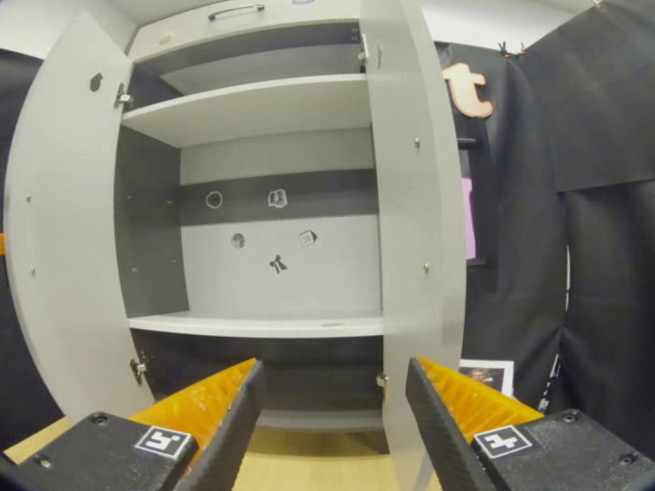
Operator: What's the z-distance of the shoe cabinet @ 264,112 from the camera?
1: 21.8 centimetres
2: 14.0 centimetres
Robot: 1
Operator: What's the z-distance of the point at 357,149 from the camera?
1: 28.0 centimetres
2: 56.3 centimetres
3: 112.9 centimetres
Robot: 1
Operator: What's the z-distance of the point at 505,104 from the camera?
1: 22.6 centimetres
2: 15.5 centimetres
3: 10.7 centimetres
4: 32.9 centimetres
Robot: 4
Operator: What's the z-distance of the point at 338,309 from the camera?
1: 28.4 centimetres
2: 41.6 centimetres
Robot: 1
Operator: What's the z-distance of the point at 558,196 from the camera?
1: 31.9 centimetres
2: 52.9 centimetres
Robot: 1
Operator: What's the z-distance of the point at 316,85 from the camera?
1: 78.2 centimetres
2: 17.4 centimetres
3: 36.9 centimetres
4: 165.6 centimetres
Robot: 2
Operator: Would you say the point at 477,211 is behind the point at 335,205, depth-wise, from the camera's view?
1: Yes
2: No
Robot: 1
